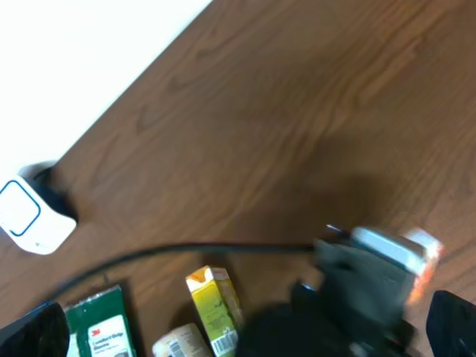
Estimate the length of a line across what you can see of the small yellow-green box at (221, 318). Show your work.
True size ≈ 5.2 cm
Opposite edges: (204, 325), (241, 311)
Size in the image = √((241 - 204)² + (325 - 311)²) = 40 px
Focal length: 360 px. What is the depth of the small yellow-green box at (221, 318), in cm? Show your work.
Depth = focal length × true size / size in the image = 360 × 5.2 / 40 = 46.8 cm
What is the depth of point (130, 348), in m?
0.515
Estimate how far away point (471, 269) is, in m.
0.405
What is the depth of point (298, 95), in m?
0.536
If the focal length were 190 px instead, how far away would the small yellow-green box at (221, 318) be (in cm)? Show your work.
Depth = focal length × true size / size in the image = 190 × 5.2 / 40 = 24.7 cm
